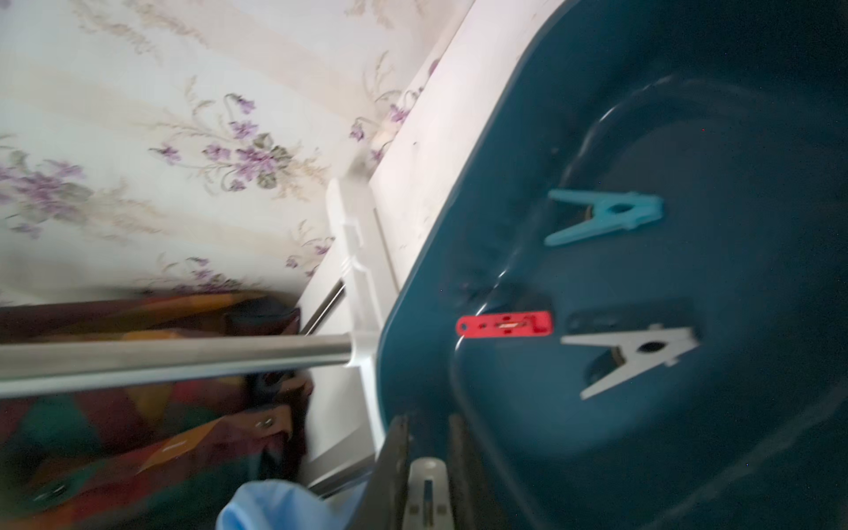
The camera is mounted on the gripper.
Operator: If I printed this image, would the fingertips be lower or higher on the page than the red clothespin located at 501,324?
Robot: lower
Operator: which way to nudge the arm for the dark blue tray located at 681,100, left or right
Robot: right
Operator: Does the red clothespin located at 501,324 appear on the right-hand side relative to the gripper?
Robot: yes
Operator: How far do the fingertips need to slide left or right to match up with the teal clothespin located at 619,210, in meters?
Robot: right by 0.096
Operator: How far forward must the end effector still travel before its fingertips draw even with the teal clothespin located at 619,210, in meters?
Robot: 0.084
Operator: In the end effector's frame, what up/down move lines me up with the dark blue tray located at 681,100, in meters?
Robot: up by 0.089
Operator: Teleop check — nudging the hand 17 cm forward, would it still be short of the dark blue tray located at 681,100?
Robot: no
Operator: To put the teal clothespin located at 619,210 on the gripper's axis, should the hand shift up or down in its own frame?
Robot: up
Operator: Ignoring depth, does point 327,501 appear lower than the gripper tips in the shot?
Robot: yes
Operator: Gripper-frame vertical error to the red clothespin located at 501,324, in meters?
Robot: down by 0.024
